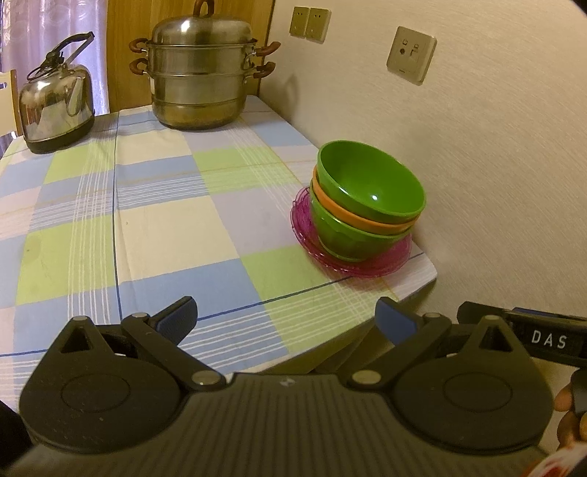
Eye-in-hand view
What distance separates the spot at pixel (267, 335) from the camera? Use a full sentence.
The spot at pixel (267, 335) lies at roughly 30.0 centimetres from the camera.
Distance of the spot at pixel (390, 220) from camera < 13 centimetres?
no
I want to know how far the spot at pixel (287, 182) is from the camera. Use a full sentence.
The camera is separated from the spot at pixel (287, 182) by 52.6 centimetres.
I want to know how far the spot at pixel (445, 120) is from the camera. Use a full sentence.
The estimated depth of the spot at pixel (445, 120) from the camera is 35.4 centimetres.
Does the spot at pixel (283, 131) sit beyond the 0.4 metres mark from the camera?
yes
